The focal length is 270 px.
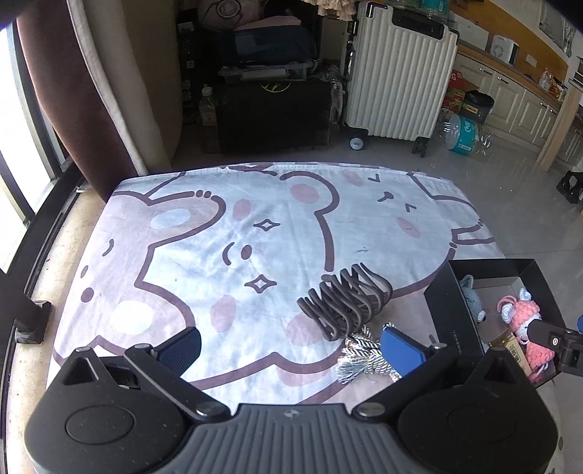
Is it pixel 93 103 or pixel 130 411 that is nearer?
pixel 130 411

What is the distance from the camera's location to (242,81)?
25.53 inches

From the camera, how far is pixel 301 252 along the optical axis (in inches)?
14.12

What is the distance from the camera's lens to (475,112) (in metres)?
0.96

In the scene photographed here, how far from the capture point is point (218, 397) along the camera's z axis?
0.24 m

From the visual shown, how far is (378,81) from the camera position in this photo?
2.241 feet

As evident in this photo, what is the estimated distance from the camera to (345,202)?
42.7cm

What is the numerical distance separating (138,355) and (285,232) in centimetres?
31.3

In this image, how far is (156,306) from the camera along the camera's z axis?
0.987 feet

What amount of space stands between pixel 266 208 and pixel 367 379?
280mm

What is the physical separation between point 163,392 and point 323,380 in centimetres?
22.2

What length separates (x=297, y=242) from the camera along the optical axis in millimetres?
368

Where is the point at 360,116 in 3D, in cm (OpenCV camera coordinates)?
(23.4, -50.5, 79.4)

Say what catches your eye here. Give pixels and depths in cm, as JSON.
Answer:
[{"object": "silver tassel", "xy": [358, 359], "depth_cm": 24.9}, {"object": "table", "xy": [130, 267], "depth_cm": 33.5}, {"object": "cartoon-bear blanket", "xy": [218, 236], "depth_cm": 36.9}]

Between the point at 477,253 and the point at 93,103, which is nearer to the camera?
the point at 93,103

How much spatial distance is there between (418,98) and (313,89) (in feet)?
1.24

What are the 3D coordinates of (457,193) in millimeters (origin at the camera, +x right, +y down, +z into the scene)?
(349, -155, 479)

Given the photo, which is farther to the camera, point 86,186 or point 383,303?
point 86,186
